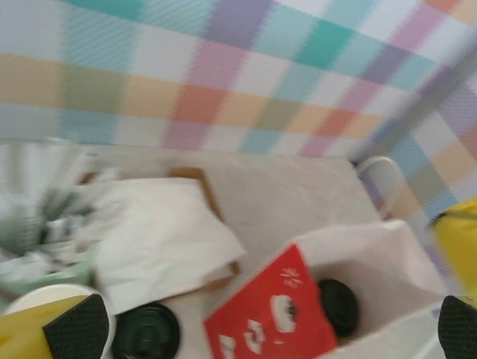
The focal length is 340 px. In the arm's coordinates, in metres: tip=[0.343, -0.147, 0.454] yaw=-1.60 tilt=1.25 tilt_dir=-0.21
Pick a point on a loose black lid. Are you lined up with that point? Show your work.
Loose black lid: pixel (147, 339)
Where the gripper would land if lowered vertically: below the image
Gap right in the image ≈ 0.032 m
Gap up in the image ≈ 0.120 m
Image right, in the arm's axes = (cos(yaw), sin(yaw)) = (cos(-1.60), sin(-1.60)) = (-0.029, -1.000)
Image up, in the arm's axes = (-sin(yaw), cos(yaw)) = (1.000, -0.029)
Move = gap right × image right + gap up × image up = 0.032 × (-0.029, -1.000) + 0.120 × (1.000, -0.029) = (0.119, -0.035) m
Goal = tip + move = (0.343, -0.147) + (0.119, -0.035) = (0.462, -0.182) m
Distance to move = √(0.119² + (-0.035)²) = 0.124 m
Lined up (within 0.02 m)? 0.124 ≥ 0.02, so no
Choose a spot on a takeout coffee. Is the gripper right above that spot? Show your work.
Takeout coffee: pixel (337, 306)
Where the gripper would land if lowered vertically: below the image
Gap right in the image ≈ 0.274 m
Gap up in the image ≈ 0.174 m
Image right, in the arm's axes = (cos(yaw), sin(yaw)) = (cos(-1.60), sin(-1.60)) = (-0.029, -1.000)
Image up, in the arm's axes = (-sin(yaw), cos(yaw)) = (1.000, -0.029)
Move = gap right × image right + gap up × image up = 0.274 × (-0.029, -1.000) + 0.174 × (1.000, -0.029) = (0.166, -0.279) m
Goal = tip + move = (0.343, -0.147) + (0.166, -0.279) = (0.509, -0.426) m
Distance to move = √(0.166² + (-0.279)²) = 0.325 m
Lined up (within 0.02 m)? 0.325 ≥ 0.02, so no
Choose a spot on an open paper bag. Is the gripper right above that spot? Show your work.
Open paper bag: pixel (387, 258)
Where the gripper would land if lowered vertically: below the image
Gap right in the image ≈ 0.310 m
Gap up in the image ≈ 0.221 m
Image right, in the arm's axes = (cos(yaw), sin(yaw)) = (cos(-1.60), sin(-1.60)) = (-0.029, -1.000)
Image up, in the arm's axes = (-sin(yaw), cos(yaw)) = (1.000, -0.029)
Move = gap right × image right + gap up × image up = 0.310 × (-0.029, -1.000) + 0.221 × (1.000, -0.029) = (0.212, -0.316) m
Goal = tip + move = (0.343, -0.147) + (0.212, -0.316) = (0.555, -0.463) m
Distance to move = √(0.212² + (-0.316)²) = 0.381 m
Lined up (within 0.02 m)? 0.381 ≥ 0.02, so no
